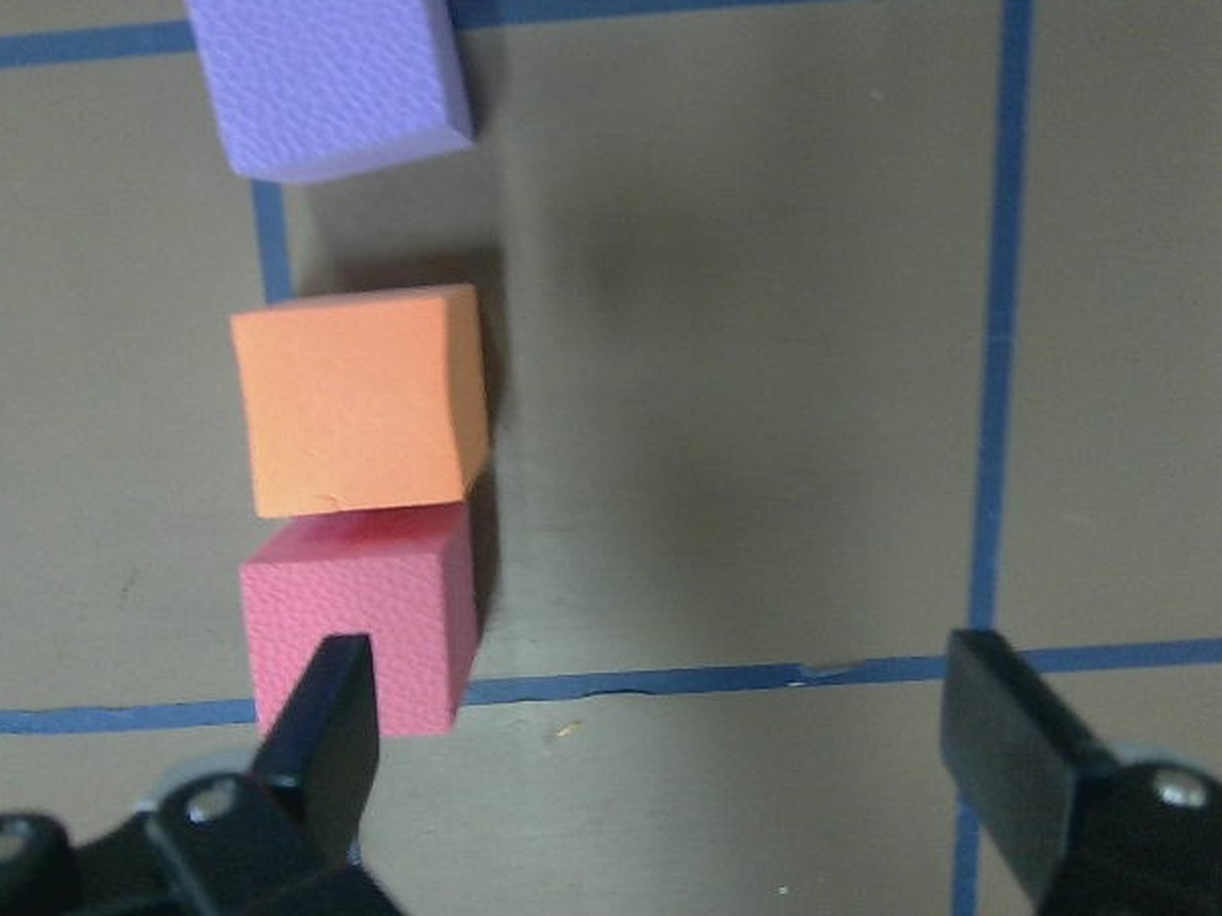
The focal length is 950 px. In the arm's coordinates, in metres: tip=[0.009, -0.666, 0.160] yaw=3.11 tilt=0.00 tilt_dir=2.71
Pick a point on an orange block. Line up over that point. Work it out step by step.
Orange block: at (359, 384)
Where the gripper would land: (632, 434)
Error right in the picture ≈ -0.079 m
Error up in the picture ≈ 0.029 m
Picture right, in the arm's axes = (cos(yaw), sin(yaw)) = (cos(3.11), sin(3.11)) = (-1.000, 0.032)
Picture up, in the arm's axes = (-sin(yaw), cos(yaw)) = (-0.032, -1.000)
Move = error right × picture right + error up × picture up = -0.079 × (-1.000, 0.032) + 0.029 × (-0.032, -1.000) = (0.078, -0.032) m
Goal = tip + move = (0.009, -0.666) + (0.078, -0.032) = (0.087, -0.698) m
Distance to move = √(0.078² + (-0.032)²) = 0.084 m
Already lined up (within 0.02 m)? 0.084 ≥ 0.02, so no
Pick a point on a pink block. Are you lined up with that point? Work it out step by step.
Pink block: at (382, 572)
Where the gripper would land: (632, 434)
Error right in the picture ≈ -0.076 m
Error up in the picture ≈ -0.028 m
Picture right, in the arm's axes = (cos(yaw), sin(yaw)) = (cos(3.11), sin(3.11)) = (-1.000, 0.032)
Picture up, in the arm's axes = (-sin(yaw), cos(yaw)) = (-0.032, -1.000)
Move = error right × picture right + error up × picture up = -0.076 × (-1.000, 0.032) + (-0.028) × (-0.032, -1.000) = (0.077, 0.026) m
Goal = tip + move = (0.009, -0.666) + (0.077, 0.026) = (0.086, -0.640) m
Distance to move = √(0.077² + 0.026²) = 0.081 m
Lined up (within 0.02 m)? 0.081 ≥ 0.02, so no
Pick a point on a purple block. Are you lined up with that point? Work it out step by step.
Purple block: at (323, 39)
Where the gripper would land: (632, 434)
Error right in the picture ≈ -0.078 m
Error up in the picture ≈ 0.119 m
Picture right, in the arm's axes = (cos(yaw), sin(yaw)) = (cos(3.11), sin(3.11)) = (-1.000, 0.032)
Picture up, in the arm's axes = (-sin(yaw), cos(yaw)) = (-0.032, -1.000)
Move = error right × picture right + error up × picture up = -0.078 × (-1.000, 0.032) + 0.119 × (-0.032, -1.000) = (0.074, -0.121) m
Goal = tip + move = (0.009, -0.666) + (0.074, -0.121) = (0.083, -0.787) m
Distance to move = √(0.074² + (-0.121)²) = 0.142 m
Lined up (within 0.02 m)? 0.142 ≥ 0.02, so no
